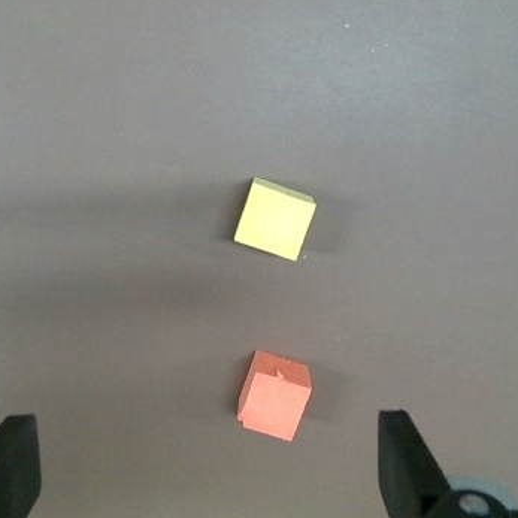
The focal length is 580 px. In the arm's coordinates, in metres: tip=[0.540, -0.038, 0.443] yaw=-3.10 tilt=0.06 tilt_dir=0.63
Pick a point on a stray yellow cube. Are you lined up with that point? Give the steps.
Stray yellow cube: pixel (276, 215)
Spot straight below the gripper: (253, 211)
Error right in the picture ~ 0.022 m
Error up in the picture ~ -0.004 m
Picture right, in the arm's axes = (cos(yaw), sin(yaw)) = (cos(-3.10), sin(-3.10)) = (-0.999, -0.042)
Picture up, in the arm's axes = (-sin(yaw), cos(yaw)) = (0.042, -0.999)
Move = error right * picture right + error up * picture up = 0.022 * (-0.999, -0.042) + (-0.004) * (0.042, -0.999) = (-0.022, 0.003) m
Goal = tip + move = (0.540, -0.038) + (-0.022, 0.003) = (0.518, -0.035) m
Length of the move = sqrt((-0.022)**2 + 0.003**2) = 0.022 m
Lined up (within 0.02 m)? 0.022 >= 0.02, so no
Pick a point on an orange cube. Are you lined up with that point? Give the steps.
Orange cube: pixel (276, 390)
Spot straight below the gripper: (253, 211)
Error right in the picture ~ 0.021 m
Error up in the picture ~ -0.180 m
Picture right, in the arm's axes = (cos(yaw), sin(yaw)) = (cos(-3.10), sin(-3.10)) = (-0.999, -0.042)
Picture up, in the arm's axes = (-sin(yaw), cos(yaw)) = (0.042, -0.999)
Move = error right * picture right + error up * picture up = 0.021 * (-0.999, -0.042) + (-0.180) * (0.042, -0.999) = (-0.029, 0.179) m
Goal = tip + move = (0.540, -0.038) + (-0.029, 0.179) = (0.511, 0.141) m
Length of the move = sqrt((-0.029)**2 + 0.179**2) = 0.181 m
Lined up (within 0.02 m)? 0.181 >= 0.02, so no
